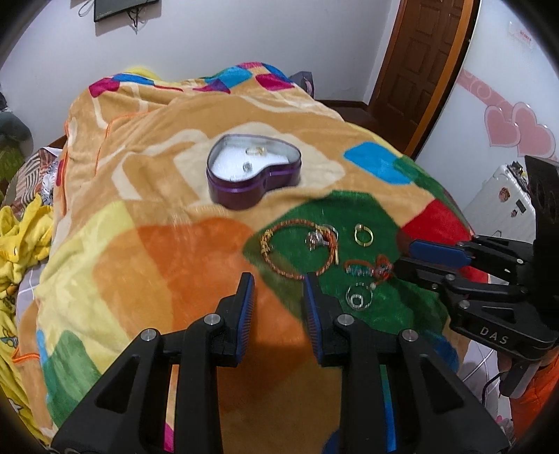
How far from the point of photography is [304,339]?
0.411ft

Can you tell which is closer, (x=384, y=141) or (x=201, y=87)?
(x=384, y=141)

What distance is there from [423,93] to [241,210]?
1956 mm

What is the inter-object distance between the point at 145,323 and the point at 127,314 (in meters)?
0.01

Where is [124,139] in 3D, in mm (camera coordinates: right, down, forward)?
(-314, -173, 324)

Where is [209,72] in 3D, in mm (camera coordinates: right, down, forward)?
(-468, -1019, 1108)

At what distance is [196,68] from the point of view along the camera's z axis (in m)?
1.04

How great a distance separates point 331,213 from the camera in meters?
0.21

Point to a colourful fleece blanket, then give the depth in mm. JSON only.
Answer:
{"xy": [140, 217], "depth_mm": 151}

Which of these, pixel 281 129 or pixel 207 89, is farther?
pixel 207 89

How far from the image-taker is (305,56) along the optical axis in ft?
4.22

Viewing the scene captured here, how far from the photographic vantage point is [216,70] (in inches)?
44.04

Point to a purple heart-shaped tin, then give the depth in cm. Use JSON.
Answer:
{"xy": [271, 180], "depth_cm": 20.8}

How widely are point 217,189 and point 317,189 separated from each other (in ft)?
0.32

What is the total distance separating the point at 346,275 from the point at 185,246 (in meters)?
0.13

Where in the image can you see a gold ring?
[363, 235]

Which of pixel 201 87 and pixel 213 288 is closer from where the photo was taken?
pixel 213 288

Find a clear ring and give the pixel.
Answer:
(358, 298)

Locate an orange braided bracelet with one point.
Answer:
(280, 269)

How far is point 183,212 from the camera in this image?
184 mm

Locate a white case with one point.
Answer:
(496, 196)

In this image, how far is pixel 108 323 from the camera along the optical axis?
91mm

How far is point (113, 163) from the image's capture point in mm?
228
